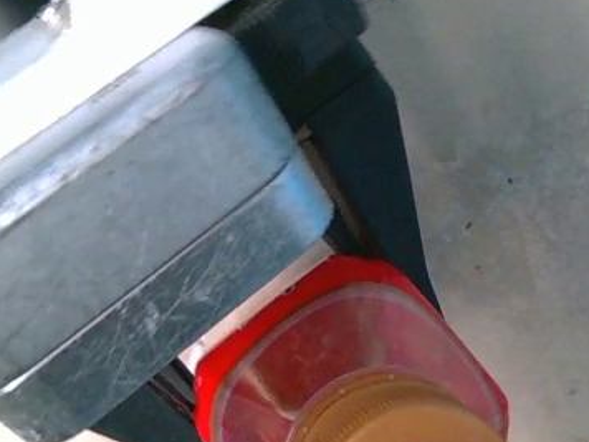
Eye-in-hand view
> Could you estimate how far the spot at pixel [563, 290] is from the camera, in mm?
305 millimetres
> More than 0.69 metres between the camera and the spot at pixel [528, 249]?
No
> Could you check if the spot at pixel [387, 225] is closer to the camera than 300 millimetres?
Yes
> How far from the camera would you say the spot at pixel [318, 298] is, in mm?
129 millimetres
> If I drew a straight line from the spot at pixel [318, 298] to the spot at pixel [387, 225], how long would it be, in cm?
2 centimetres
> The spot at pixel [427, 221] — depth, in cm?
31 centimetres
